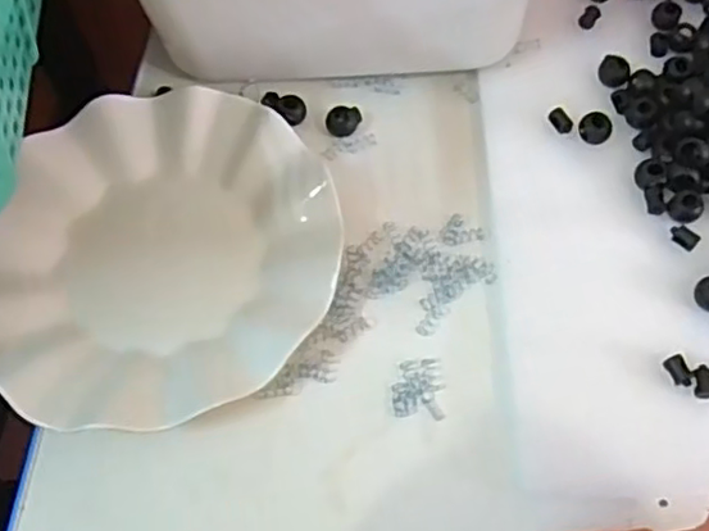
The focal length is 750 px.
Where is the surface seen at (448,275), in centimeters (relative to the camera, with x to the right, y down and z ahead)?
(4.9, 0.5, 38.7)

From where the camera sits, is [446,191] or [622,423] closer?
[622,423]

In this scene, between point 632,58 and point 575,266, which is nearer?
point 575,266

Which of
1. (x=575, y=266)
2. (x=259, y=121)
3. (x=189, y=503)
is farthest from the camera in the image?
(x=259, y=121)

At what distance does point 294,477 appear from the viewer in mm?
347

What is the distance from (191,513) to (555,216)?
229 mm

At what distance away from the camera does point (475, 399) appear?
1.165 feet

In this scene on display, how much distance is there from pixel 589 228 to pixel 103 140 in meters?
0.266

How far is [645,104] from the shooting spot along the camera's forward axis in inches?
16.30

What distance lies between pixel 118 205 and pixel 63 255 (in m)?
0.039

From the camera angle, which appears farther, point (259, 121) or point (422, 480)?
point (259, 121)

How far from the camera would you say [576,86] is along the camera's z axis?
1.398ft

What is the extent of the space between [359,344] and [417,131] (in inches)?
5.33

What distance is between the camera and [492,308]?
0.375 metres

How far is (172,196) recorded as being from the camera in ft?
1.354

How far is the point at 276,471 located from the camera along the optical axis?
1.141 feet

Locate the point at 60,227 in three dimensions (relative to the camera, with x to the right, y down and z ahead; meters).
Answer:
(-0.154, -0.020, 0.403)

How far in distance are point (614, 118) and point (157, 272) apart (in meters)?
0.265

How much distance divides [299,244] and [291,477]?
0.379 ft

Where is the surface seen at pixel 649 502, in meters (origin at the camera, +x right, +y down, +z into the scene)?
(0.132, 0.106, 0.332)

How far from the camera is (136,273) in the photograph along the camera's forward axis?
395 millimetres

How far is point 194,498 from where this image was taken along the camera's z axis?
34.0cm

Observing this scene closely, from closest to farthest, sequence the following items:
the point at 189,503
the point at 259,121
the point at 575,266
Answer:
the point at 189,503 → the point at 575,266 → the point at 259,121
